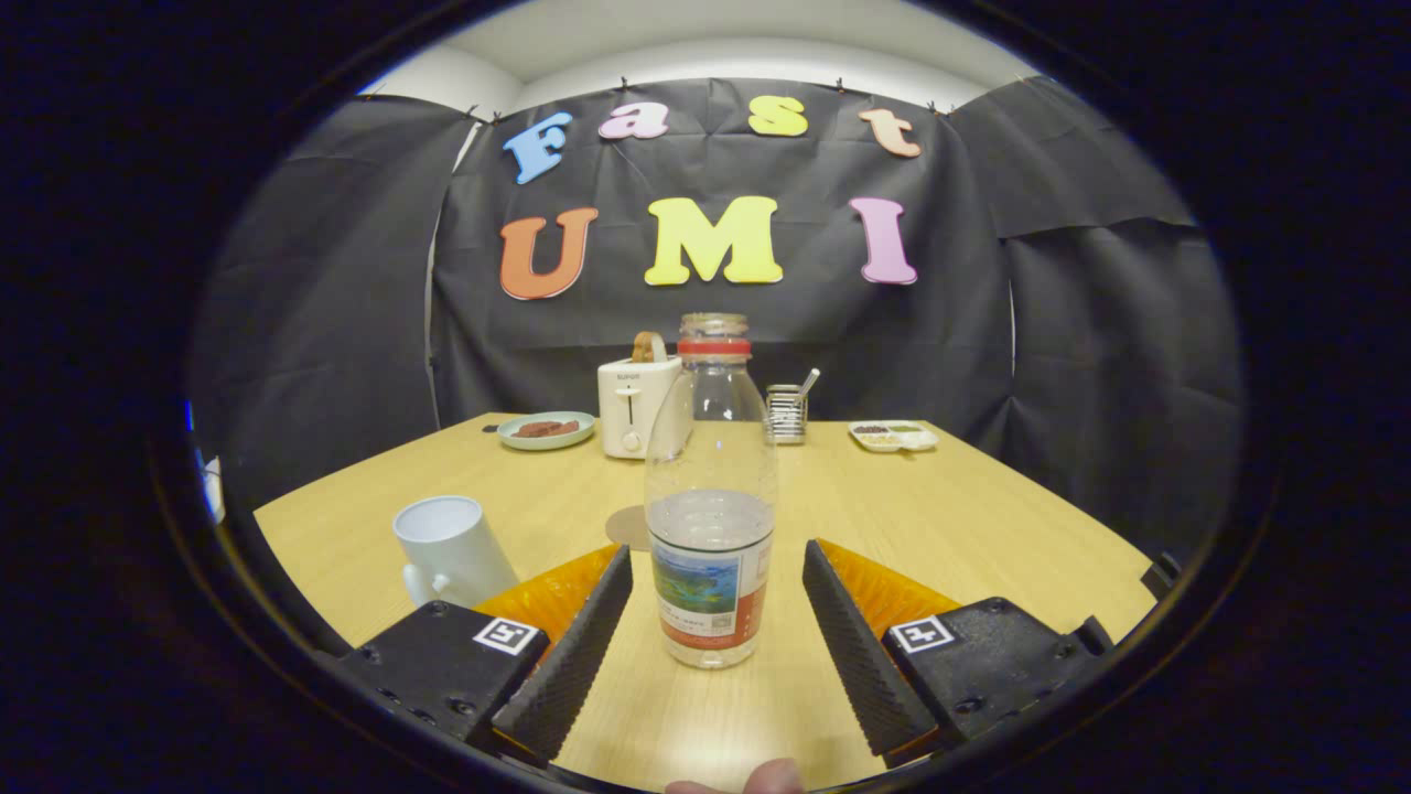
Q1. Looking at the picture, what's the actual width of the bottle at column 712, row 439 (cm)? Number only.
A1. 5.7

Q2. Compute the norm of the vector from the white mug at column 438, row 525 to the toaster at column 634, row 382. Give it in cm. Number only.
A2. 36.6

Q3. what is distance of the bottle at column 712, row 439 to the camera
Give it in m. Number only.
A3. 0.150

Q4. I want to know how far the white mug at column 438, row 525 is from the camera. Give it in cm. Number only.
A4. 19.1

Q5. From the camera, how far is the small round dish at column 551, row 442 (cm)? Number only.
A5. 59.3

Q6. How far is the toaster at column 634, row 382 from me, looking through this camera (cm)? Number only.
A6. 51.8

